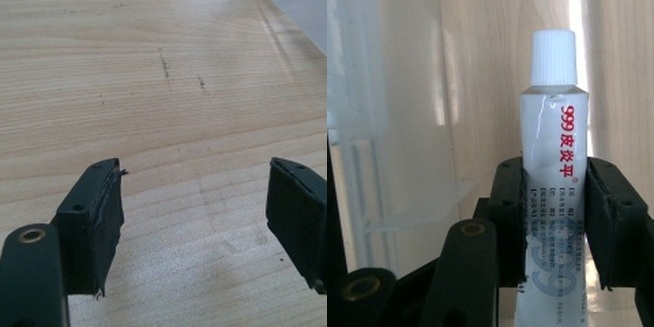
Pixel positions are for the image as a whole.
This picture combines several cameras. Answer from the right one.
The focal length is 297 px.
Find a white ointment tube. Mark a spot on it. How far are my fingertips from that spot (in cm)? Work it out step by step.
Where the fingertips would meet: pixel (553, 180), depth ≈ 11.2 cm
White ointment tube: pixel (552, 179), depth ≈ 9.4 cm
Ahead = object depth - fingertip depth = 9.4 - 11.2 = -1.8 cm
Right of the fingertips ≈ -0.2 cm
Down from the fingertips ≈ -0.2 cm
Total distance = √(ahead² + right² + down²) = √((-1.8)² + (-0.2)² + (-0.2)²) = 1.8 cm
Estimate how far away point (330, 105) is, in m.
0.178
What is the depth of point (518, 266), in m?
0.081
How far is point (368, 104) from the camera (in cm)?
17.9
